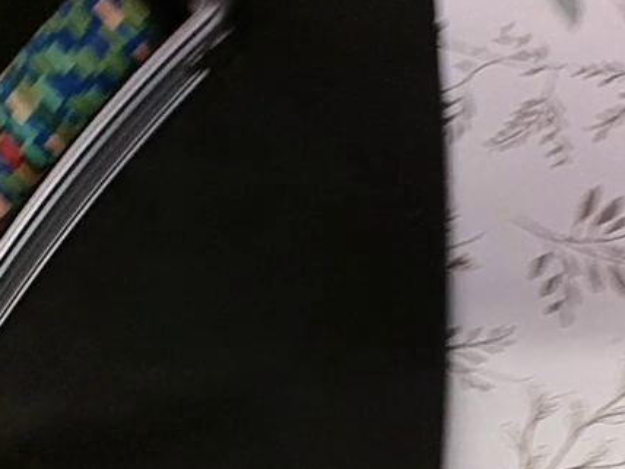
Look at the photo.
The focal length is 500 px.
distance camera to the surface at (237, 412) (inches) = 6.2
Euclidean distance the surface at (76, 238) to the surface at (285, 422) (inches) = 4.0
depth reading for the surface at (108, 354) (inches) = 6.5
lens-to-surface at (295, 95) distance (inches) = 6.5
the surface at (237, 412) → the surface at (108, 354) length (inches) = 2.1
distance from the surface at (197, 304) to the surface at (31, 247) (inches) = 2.5
